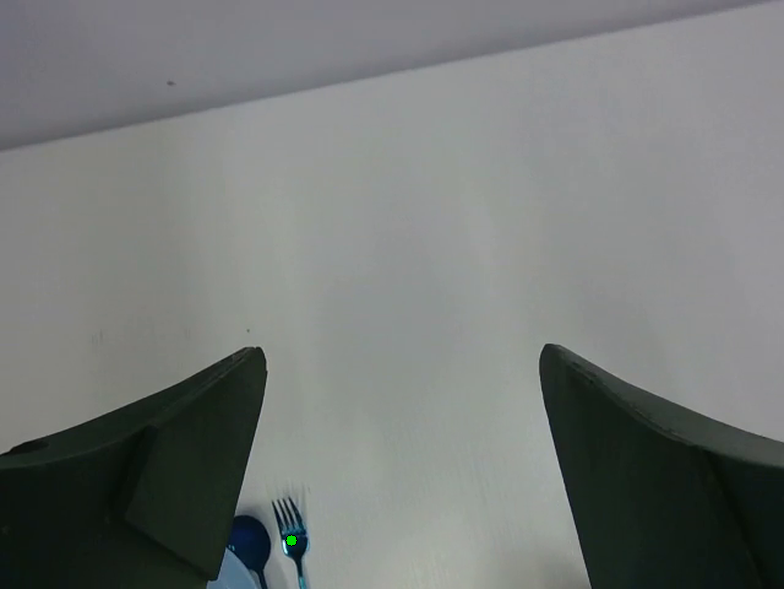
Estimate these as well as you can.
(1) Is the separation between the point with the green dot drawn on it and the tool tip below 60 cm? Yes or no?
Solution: yes
